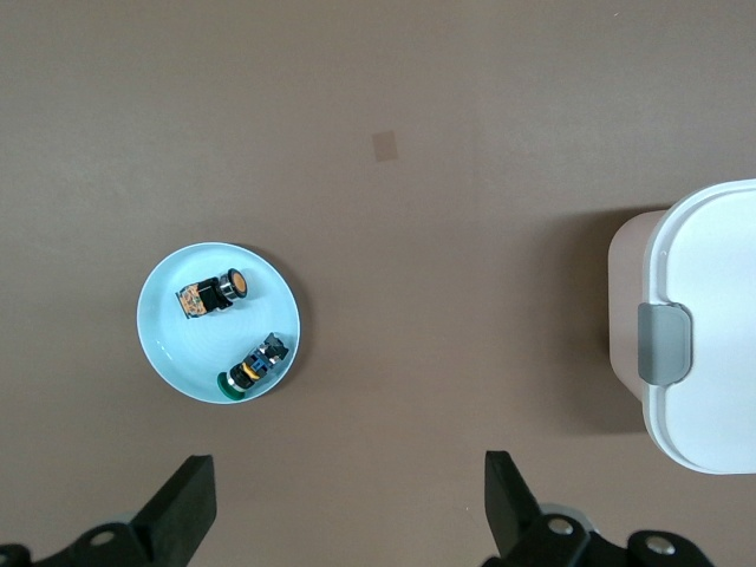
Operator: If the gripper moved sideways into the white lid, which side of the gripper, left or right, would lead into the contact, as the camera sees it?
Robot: Right.
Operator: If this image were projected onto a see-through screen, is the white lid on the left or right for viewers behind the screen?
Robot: Left.
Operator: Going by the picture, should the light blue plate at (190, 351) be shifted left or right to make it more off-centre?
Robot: Left.
